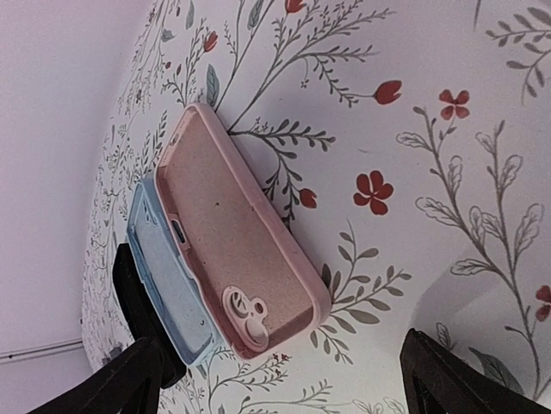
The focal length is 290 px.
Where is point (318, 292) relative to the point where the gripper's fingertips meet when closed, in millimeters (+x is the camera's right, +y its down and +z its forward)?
(16, -16, 25)

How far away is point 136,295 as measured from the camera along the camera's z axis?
0.277 m

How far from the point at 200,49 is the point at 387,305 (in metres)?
0.195

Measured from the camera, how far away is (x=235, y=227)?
0.521 ft

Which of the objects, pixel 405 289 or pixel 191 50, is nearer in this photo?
pixel 405 289

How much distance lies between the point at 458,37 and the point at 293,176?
9.2 centimetres

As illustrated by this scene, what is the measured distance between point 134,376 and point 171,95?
0.658 ft

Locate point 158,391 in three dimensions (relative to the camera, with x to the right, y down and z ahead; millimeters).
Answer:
(-43, 68, 87)

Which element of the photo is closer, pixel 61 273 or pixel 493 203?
pixel 493 203

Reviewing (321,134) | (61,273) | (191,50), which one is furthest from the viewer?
(61,273)

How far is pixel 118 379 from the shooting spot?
6.4 cm

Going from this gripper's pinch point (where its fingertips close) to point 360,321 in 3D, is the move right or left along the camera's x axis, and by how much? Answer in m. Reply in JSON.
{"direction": "right", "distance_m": 0.034}

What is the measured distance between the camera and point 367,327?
0.365 ft

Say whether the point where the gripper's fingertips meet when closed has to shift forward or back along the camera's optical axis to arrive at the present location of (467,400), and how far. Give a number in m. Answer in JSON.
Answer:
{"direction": "back", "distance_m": 0.042}

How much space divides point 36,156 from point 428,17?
468 millimetres

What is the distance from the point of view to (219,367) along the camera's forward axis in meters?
0.187

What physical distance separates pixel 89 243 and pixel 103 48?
33.3cm

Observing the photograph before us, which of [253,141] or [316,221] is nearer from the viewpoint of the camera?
[316,221]

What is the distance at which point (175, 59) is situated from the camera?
208 millimetres

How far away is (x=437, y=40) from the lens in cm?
8.5

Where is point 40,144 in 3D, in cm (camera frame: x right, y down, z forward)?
(-33.3, -8.5, 31.3)

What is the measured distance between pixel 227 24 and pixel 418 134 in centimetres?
14.0

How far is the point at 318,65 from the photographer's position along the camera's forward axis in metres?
0.121

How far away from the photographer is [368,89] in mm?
106

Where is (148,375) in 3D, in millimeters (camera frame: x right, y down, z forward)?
(-44, 58, 82)

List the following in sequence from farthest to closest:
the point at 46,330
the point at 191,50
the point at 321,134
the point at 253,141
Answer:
1. the point at 46,330
2. the point at 191,50
3. the point at 253,141
4. the point at 321,134

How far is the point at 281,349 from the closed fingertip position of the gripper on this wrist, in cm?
5.8
